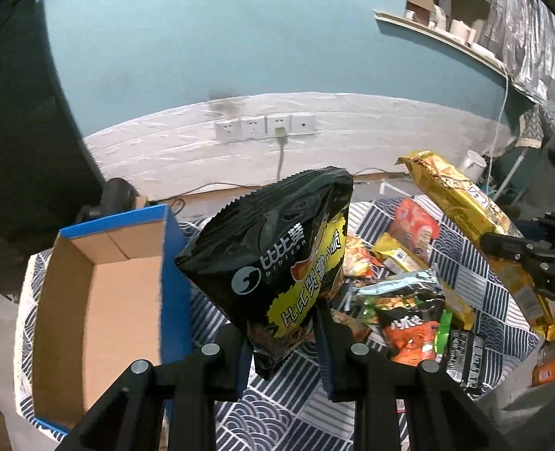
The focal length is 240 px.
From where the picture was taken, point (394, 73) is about 624 mm away.
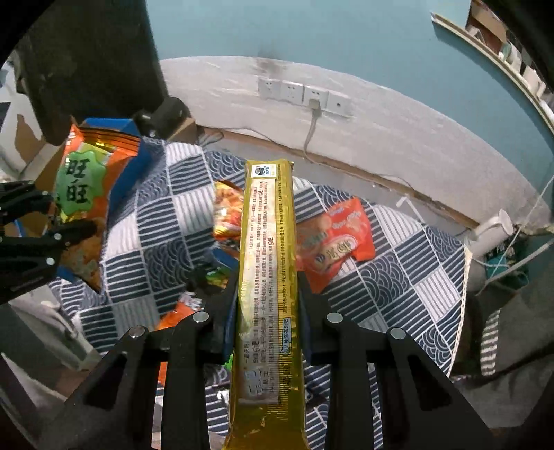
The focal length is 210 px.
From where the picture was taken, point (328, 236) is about 279 mm away.
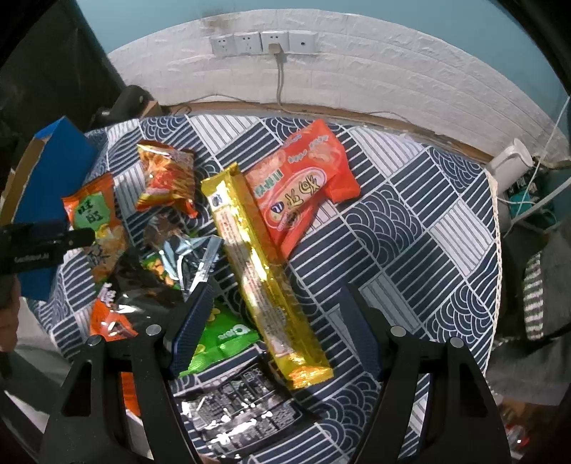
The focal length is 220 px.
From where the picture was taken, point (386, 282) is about 195 mm away.
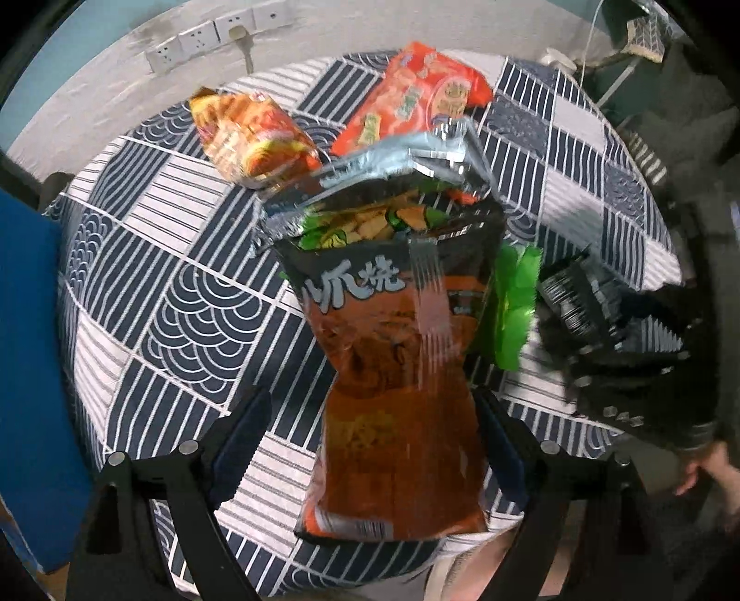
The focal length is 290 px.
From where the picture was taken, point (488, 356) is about 128 mm away.
